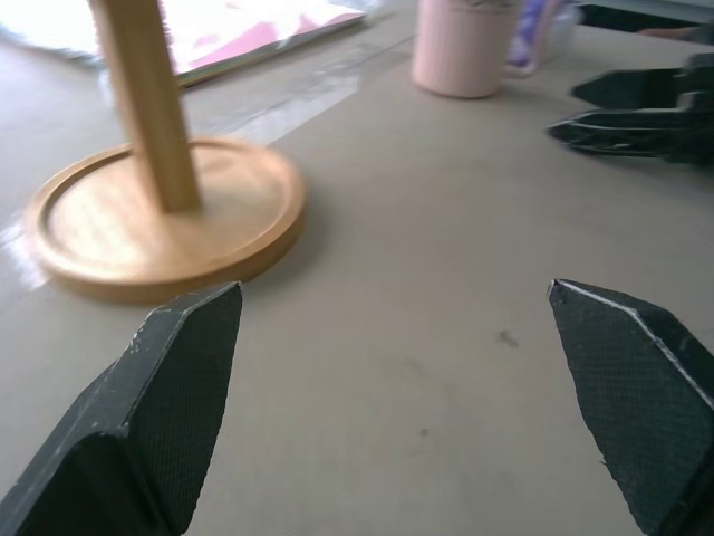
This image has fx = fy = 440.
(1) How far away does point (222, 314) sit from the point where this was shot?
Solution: 89 millimetres
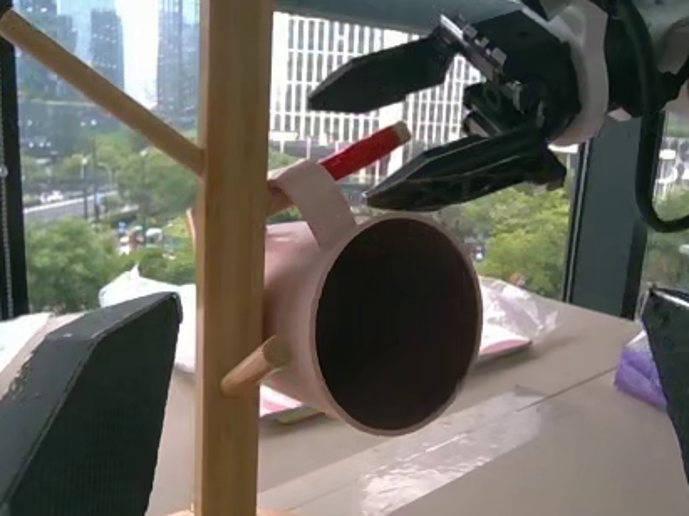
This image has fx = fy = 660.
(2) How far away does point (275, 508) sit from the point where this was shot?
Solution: 374 millimetres
